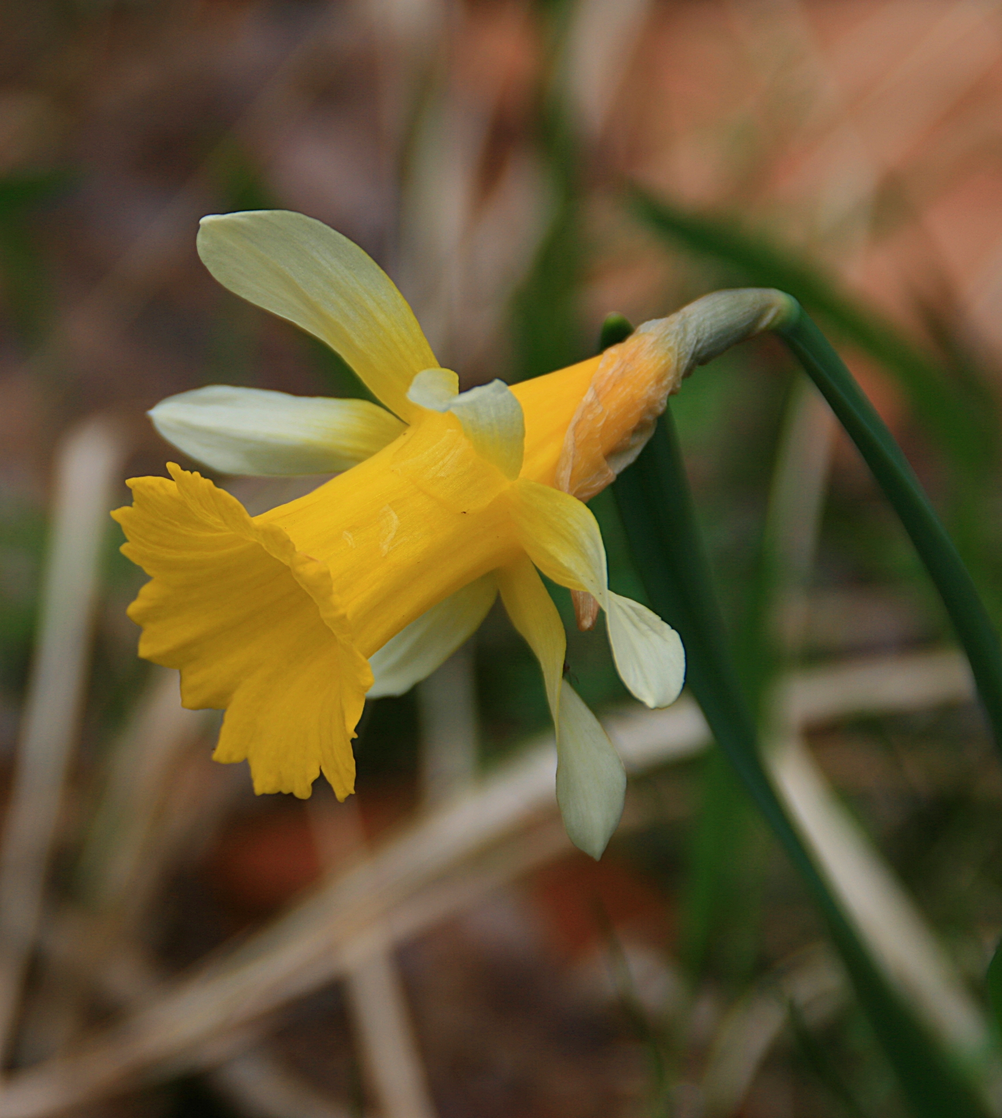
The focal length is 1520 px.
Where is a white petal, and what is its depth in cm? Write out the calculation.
Position in the image: (272, 429)
Endpoints: (153, 423), (399, 434)
Size in pixels = sqrt((399 - 153)^2 + (434 - 423)^2) = 246 px
Physical size: about 2.4 cm
Depth = focal length * physical size / size in pixels = 1520 * 2.4 / 246 = 14.8 cm
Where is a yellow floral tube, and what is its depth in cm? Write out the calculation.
Position in the image: (391, 520)
Endpoints: (132, 556), (767, 319)
Size in pixels = sqrt((767 - 132)^2 + (556 - 319)^2) = 678 px
Physical size: about 6.2 cm
Depth = focal length * physical size / size in pixels = 1520 * 6.2 / 678 = 13.9 cm
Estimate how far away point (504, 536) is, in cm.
13.8
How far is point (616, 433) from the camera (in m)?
0.132
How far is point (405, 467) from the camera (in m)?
0.138
